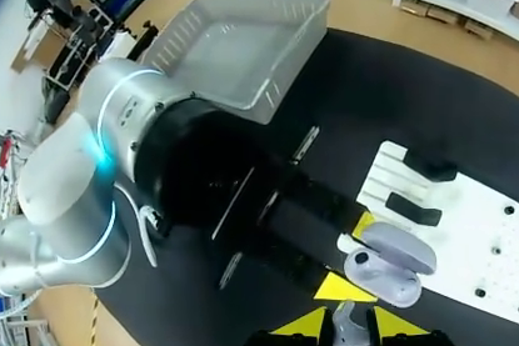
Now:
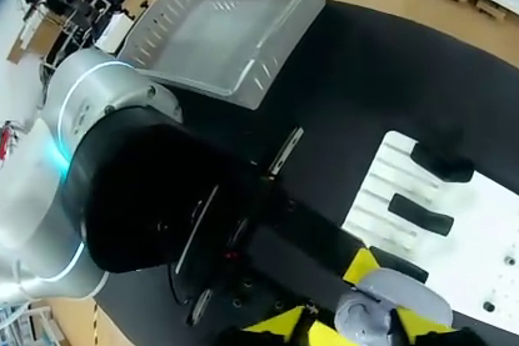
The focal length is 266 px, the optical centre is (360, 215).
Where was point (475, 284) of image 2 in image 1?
[465, 272]
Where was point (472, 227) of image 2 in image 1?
[459, 221]
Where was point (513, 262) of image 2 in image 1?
[499, 252]
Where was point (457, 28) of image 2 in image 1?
[446, 50]
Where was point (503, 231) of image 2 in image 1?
[488, 224]
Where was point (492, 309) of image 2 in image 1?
[483, 294]
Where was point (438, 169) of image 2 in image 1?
[427, 171]
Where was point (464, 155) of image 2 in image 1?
[450, 159]
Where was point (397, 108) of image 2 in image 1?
[391, 119]
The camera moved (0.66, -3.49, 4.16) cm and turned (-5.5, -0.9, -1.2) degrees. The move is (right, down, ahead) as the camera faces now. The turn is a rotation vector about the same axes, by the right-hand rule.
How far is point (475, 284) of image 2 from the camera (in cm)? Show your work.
Same point in image 1: (465, 272)
Lens distortion: too large to triangulate
Depth by eye ~ 28.3 cm
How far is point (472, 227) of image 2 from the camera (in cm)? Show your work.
Same point in image 1: (459, 221)
Lens distortion: too large to triangulate
Depth by eye ~ 28.6 cm
